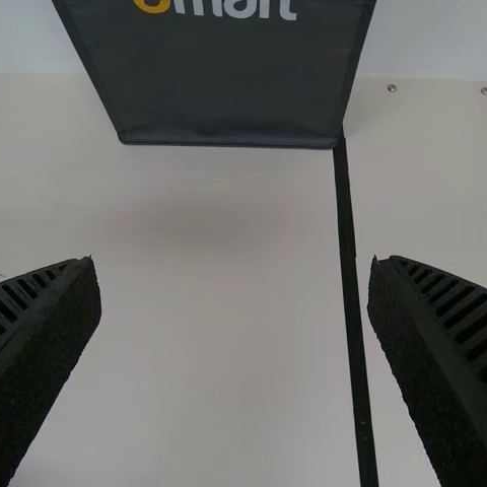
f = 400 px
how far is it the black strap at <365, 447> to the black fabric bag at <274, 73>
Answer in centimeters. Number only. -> 40.3
